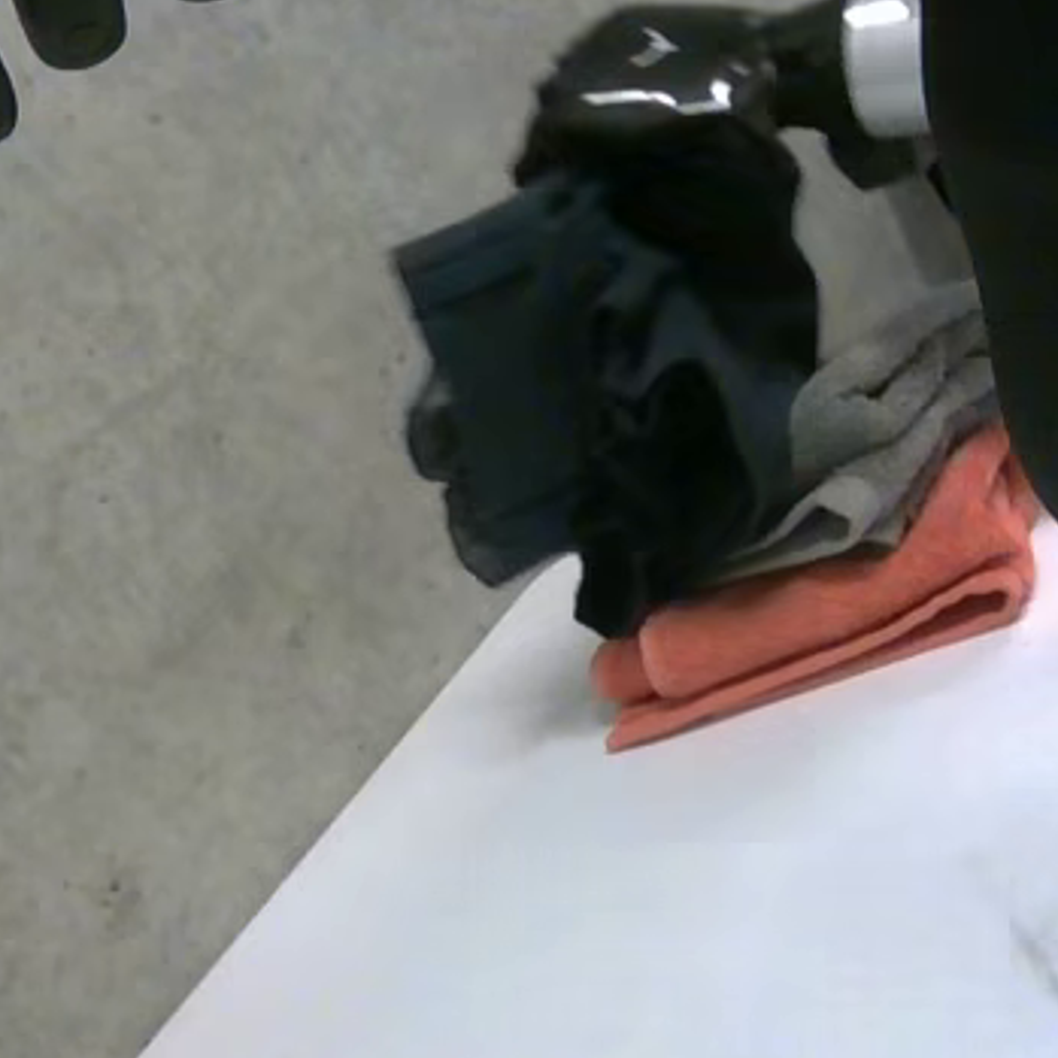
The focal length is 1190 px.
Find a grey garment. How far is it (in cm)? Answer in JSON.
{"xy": [883, 413], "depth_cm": 53.8}
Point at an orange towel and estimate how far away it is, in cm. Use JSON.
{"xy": [762, 641], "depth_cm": 55.5}
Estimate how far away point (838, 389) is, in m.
0.546
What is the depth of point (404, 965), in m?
0.569
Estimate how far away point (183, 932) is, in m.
0.708
